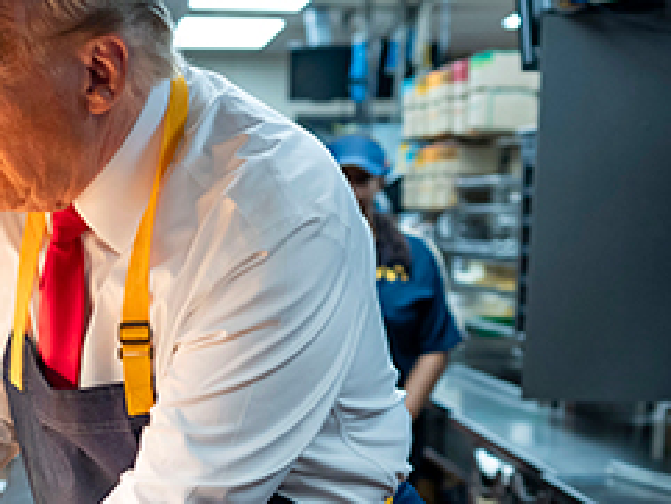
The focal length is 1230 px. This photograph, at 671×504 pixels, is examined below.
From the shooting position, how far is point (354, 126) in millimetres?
10051

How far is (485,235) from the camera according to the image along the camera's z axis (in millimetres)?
6260

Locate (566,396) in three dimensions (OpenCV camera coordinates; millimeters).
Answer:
(619, 400, 3483)

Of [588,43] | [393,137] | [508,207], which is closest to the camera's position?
[588,43]

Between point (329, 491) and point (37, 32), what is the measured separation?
2.05 feet

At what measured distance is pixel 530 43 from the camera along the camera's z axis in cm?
350

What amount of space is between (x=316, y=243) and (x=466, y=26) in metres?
10.1

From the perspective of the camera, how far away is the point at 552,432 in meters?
4.15

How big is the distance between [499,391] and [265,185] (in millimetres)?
4031

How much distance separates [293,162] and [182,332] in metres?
0.23

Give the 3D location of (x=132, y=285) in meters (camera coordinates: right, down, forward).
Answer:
(-0.23, 0.04, 1.39)

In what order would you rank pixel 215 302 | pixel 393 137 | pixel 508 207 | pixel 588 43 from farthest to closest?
1. pixel 393 137
2. pixel 508 207
3. pixel 588 43
4. pixel 215 302

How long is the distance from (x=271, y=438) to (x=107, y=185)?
35 centimetres

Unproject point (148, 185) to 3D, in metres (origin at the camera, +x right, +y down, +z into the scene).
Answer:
(-0.22, -0.08, 1.42)

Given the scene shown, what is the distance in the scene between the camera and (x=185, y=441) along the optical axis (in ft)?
4.13

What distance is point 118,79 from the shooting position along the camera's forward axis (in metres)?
1.36

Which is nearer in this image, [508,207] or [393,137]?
[508,207]

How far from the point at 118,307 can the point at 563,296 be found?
2230 mm

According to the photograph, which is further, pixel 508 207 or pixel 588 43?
pixel 508 207

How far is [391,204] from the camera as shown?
24.4ft

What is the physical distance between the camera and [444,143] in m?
6.47

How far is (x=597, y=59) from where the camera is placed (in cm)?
346
